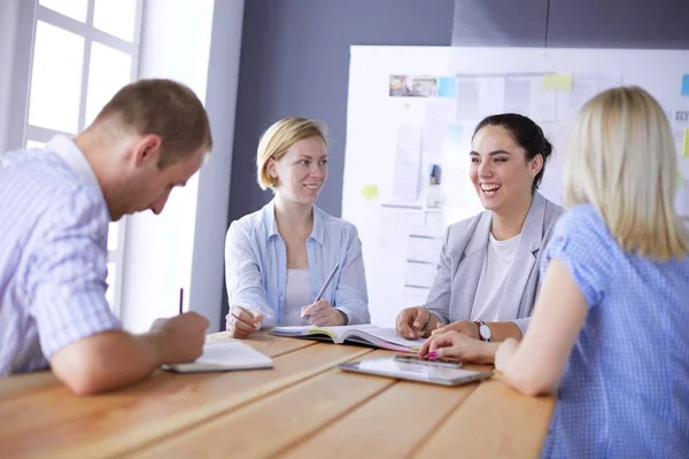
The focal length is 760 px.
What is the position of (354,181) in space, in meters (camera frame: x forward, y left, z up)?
(4.00, -0.05, 0.25)

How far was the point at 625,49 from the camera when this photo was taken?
354 cm

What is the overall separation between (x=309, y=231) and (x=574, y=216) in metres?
1.41

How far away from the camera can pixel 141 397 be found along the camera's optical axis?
1.08 meters

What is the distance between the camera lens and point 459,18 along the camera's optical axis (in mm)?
3777

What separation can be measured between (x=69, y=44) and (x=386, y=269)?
1.84 meters

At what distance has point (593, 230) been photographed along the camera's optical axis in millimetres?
1297

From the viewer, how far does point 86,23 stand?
345 centimetres

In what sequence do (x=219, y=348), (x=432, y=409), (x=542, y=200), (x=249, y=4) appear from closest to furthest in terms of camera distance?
(x=432, y=409) → (x=219, y=348) → (x=542, y=200) → (x=249, y=4)

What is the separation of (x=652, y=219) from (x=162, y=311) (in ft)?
9.75

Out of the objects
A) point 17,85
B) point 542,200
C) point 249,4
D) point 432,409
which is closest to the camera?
point 432,409

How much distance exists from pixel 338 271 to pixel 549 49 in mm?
1764

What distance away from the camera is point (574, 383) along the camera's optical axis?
1.34 meters

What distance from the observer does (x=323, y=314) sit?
211 cm

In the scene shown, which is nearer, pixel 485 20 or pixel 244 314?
pixel 244 314

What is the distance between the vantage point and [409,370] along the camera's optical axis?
141 cm

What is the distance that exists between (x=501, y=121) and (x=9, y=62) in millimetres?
1787

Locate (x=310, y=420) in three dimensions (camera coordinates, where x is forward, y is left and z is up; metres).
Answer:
(1.01, 0.04, -0.25)

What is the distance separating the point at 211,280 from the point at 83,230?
297 cm

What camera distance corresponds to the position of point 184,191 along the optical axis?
389 cm

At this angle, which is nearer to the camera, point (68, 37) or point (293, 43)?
point (68, 37)

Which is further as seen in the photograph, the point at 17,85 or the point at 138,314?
the point at 138,314

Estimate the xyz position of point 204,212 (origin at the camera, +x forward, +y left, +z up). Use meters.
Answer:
(3.96, 0.73, 0.09)
